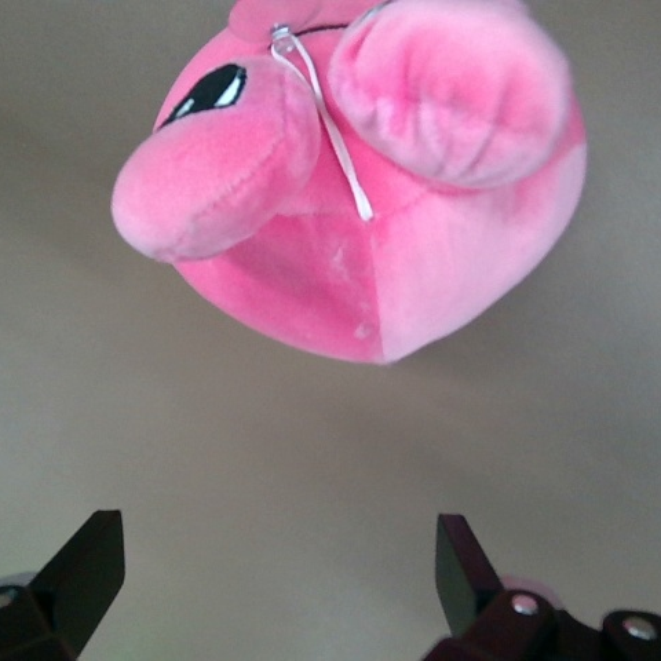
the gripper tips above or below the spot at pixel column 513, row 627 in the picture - above
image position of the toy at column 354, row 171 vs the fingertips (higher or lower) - higher
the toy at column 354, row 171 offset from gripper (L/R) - 0.02 m right
